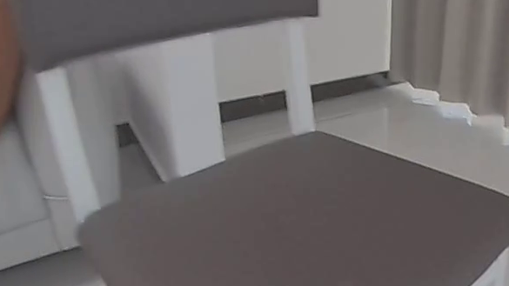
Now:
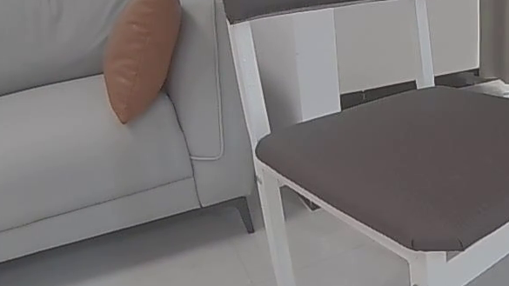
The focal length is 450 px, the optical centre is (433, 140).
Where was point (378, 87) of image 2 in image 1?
[278, 91]
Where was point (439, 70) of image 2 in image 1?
[345, 73]
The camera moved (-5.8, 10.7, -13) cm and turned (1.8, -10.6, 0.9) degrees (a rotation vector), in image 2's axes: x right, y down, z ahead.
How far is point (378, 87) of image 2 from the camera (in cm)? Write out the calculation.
In image 1: (278, 91)
Lens distortion: too large to triangulate
Estimated depth ~ 213.4 cm
